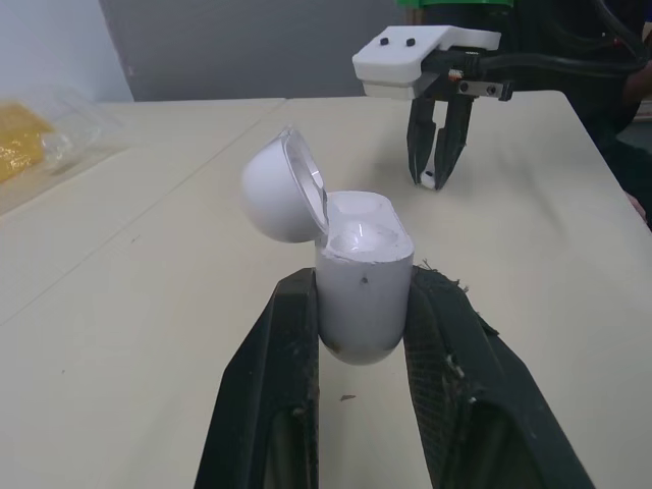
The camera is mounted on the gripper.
Nearer to camera: the point at (98, 281), or the point at (365, 169)? Reply in plain English.
It looks like the point at (98, 281) is nearer.
Tell me how far into the scene the point at (505, 204) sits, measured from the camera. Round it. Reply in plain English.
Maybe 0.31 m.
Which of these is closer to the viewer: the point at (219, 427) or the point at (317, 188)? Reply in plain English.
Closer: the point at (219, 427)
How far back from the lens is the point at (306, 331)? Round it. Reply in plain English.
Maybe 0.07 m.
How far back from the lens is the point at (609, 182)? Round it. Reply in plain English.
Maybe 0.32 m.
how far the point at (306, 331) from the point at (219, 427)
Round it. Reply in plain English.
roughly 0.02 m
